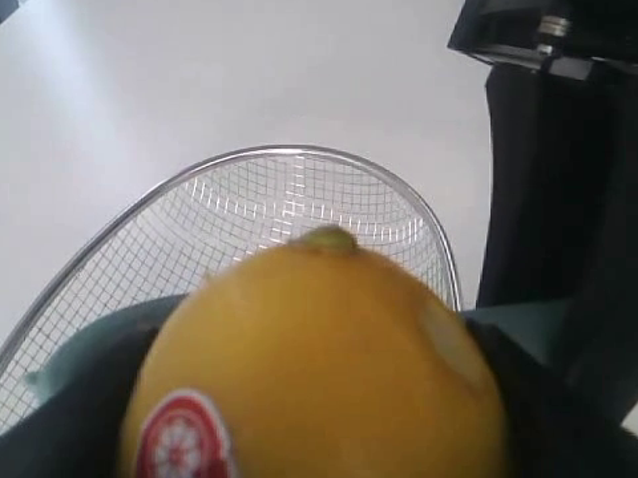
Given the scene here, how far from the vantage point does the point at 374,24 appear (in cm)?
58.3

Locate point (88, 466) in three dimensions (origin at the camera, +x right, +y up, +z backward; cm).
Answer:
(-2.8, -2.7, -8.0)

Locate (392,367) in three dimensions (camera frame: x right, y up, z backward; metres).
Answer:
(0.009, -0.016, -0.084)

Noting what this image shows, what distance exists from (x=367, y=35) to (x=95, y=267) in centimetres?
33.1

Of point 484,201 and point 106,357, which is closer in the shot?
point 106,357

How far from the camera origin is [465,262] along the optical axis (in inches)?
15.92

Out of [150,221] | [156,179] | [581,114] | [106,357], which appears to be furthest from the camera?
[156,179]

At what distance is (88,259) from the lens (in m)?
0.358

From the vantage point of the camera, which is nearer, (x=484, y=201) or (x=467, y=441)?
(x=467, y=441)

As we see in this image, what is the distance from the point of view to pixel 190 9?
0.639m

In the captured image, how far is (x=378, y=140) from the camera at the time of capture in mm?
485

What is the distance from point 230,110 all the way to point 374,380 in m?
0.468

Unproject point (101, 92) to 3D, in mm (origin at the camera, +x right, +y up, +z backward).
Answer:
(-191, 129, -565)

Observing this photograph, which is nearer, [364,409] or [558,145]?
[364,409]

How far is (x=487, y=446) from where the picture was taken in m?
0.088

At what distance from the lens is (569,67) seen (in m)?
0.136

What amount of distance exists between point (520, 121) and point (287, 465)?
100mm

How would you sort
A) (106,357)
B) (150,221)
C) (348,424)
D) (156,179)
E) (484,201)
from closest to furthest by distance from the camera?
(348,424)
(106,357)
(150,221)
(484,201)
(156,179)

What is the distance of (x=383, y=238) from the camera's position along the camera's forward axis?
0.377 meters

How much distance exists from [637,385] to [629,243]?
0.028 m

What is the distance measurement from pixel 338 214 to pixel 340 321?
11.97 inches

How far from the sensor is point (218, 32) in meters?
0.606

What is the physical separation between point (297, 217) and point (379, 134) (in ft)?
0.422
